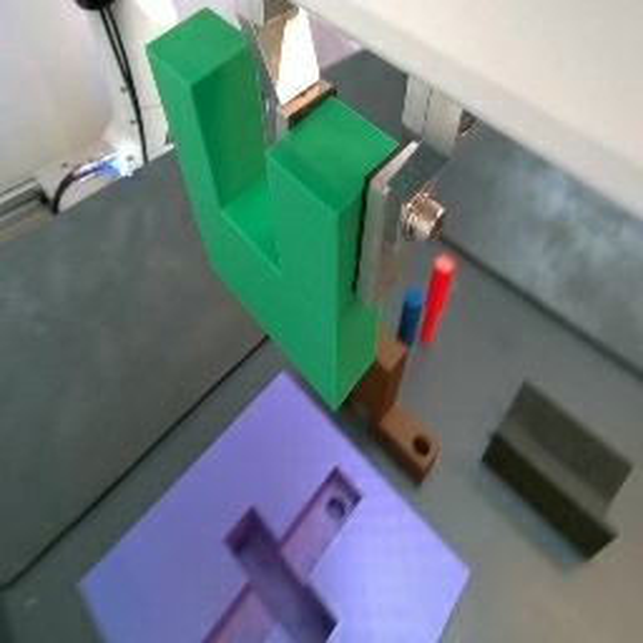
proximity winner pixel (383, 136) vs pixel (541, 214) = pixel (383, 136)
estimated depth of pixel (124, 616) (cm) = 30
pixel (282, 506) z distance from camera (cm) = 35
pixel (54, 533) camera range (cm) = 38
pixel (18, 355) distance to camera (cm) = 36
pixel (480, 234) z distance from camera (cm) = 62
distance from pixel (54, 533) to pixel (541, 214) (cm) = 68
